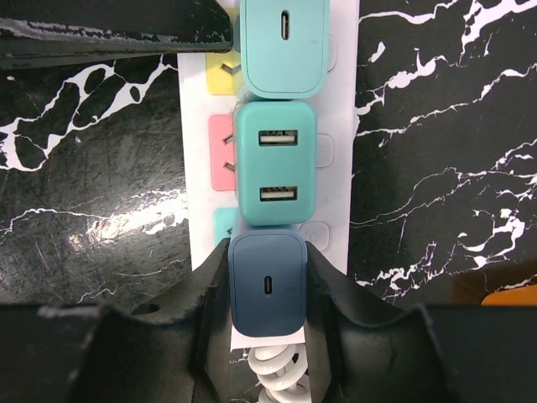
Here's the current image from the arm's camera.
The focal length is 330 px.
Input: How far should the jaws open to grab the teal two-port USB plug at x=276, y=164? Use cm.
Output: 2.8 cm, roughly.
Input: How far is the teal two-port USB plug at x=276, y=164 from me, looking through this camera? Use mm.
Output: 115 mm or so.
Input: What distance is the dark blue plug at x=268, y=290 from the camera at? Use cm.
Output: Estimated at 12.5 cm.
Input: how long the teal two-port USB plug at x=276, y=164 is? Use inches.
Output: Around 1.7 in long.
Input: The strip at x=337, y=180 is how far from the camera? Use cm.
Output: Looks like 15.7 cm.
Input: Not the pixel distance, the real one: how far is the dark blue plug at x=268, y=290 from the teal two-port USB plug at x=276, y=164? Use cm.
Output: That's roughly 4.8 cm.
